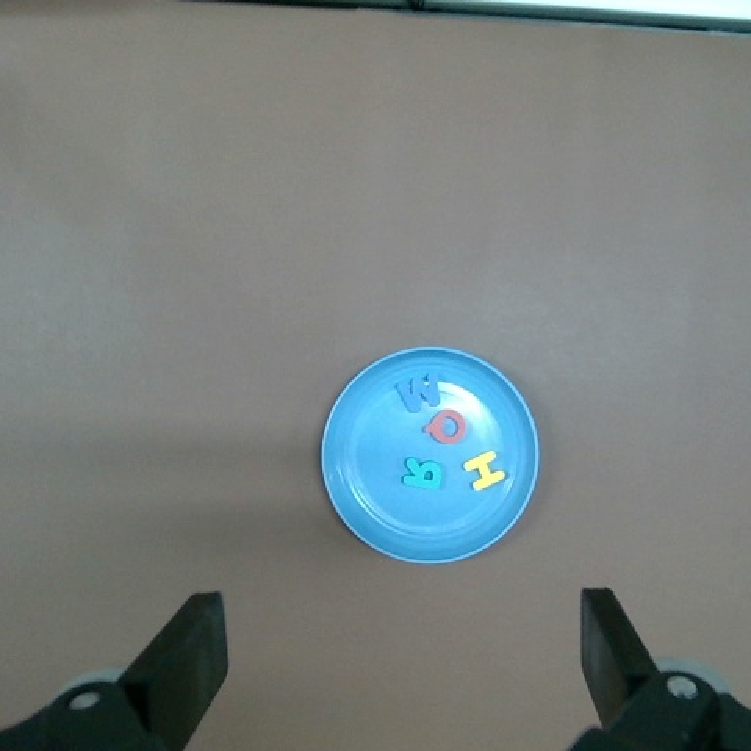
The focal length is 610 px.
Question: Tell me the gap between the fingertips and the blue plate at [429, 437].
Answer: 16.0 in

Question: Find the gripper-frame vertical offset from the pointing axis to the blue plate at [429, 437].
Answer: down 1.7 in

